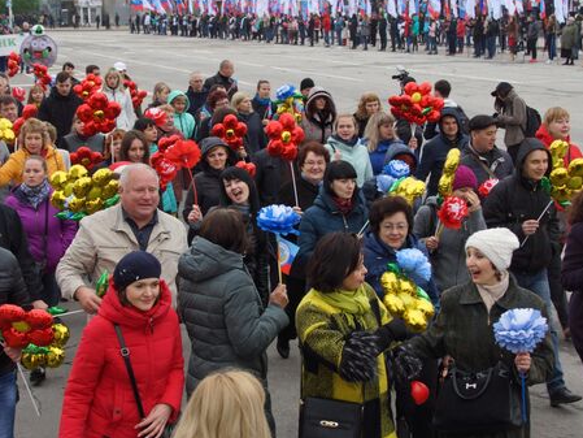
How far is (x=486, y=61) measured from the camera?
3971cm

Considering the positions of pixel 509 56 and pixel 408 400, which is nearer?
pixel 408 400

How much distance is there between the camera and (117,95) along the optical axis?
13726mm

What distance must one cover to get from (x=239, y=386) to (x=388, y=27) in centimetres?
5373

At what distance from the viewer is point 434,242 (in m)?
6.85

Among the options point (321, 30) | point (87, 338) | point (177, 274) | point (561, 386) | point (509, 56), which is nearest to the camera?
point (87, 338)

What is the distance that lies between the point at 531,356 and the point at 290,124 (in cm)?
421

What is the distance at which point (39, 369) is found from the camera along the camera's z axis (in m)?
7.62

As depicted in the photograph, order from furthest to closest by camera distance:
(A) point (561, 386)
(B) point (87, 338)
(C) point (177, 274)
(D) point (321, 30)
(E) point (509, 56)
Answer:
(D) point (321, 30) > (E) point (509, 56) > (A) point (561, 386) > (C) point (177, 274) > (B) point (87, 338)

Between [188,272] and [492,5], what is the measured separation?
126ft

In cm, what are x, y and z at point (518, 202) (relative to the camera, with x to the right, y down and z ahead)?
(151, -11, 704)

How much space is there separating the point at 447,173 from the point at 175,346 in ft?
10.0

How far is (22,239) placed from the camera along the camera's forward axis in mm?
6336

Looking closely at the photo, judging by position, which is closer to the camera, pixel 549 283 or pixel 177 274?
pixel 177 274

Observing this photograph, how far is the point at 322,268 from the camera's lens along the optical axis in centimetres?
480

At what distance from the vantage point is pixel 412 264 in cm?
549

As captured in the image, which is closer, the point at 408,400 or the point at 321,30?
the point at 408,400

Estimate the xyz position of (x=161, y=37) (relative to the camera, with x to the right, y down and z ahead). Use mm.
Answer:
(-9311, -13042, 74553)

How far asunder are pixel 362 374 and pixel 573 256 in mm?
1957

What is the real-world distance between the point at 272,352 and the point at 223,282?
146 inches

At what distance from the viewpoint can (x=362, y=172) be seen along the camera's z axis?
29.8 ft

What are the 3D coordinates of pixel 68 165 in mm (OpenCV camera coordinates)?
(-1938, -462, 8986)

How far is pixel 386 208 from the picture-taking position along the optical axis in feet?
19.5
